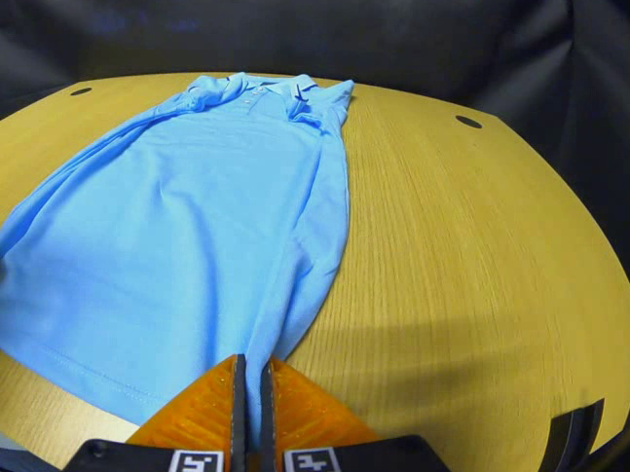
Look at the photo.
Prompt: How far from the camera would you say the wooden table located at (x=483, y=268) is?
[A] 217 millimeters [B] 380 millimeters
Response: A

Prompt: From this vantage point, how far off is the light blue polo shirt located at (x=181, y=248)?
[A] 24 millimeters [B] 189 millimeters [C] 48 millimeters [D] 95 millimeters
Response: B

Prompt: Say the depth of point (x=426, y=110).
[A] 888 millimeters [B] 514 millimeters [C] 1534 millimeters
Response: B

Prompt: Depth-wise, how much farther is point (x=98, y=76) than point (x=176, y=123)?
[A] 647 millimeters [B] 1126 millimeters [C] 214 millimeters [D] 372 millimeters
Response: C

